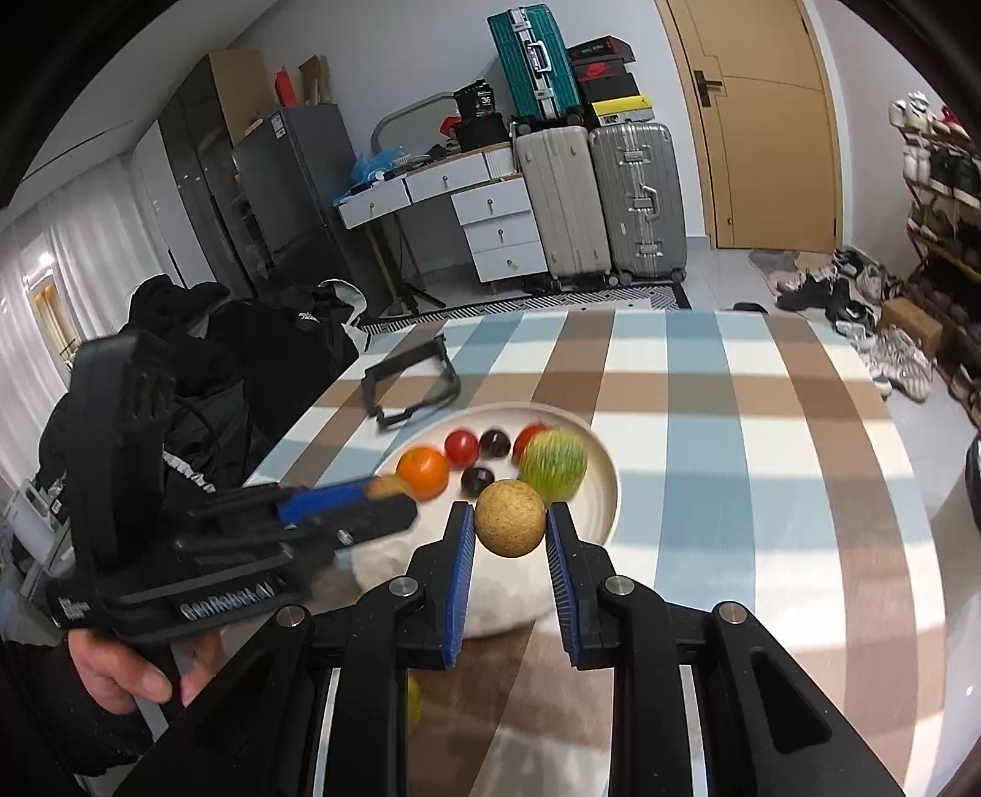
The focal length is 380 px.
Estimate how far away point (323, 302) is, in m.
0.974
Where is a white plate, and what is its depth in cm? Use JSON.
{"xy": [509, 590], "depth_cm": 23.3}
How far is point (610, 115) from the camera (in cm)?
120.0
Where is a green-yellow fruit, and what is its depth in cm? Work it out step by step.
Pixel: (553, 460)
Endpoints: (531, 440), (579, 487)
Span in pixels = √((579 − 531)² + (487 − 440)²) = 67 px
True span ≈ 4.7 cm
Distance = focal length × true span / span in pixels = 380 × 4.7 / 67 = 26.7 cm
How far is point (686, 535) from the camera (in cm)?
22.7
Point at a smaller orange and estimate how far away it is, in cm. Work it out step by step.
Pixel: (423, 469)
Endpoints: (409, 449), (440, 493)
Span in pixels = √((440 − 409)² + (493 − 449)²) = 54 px
True span ≈ 4.3 cm
Distance = focal length × true span / span in pixels = 380 × 4.3 / 54 = 30.3 cm
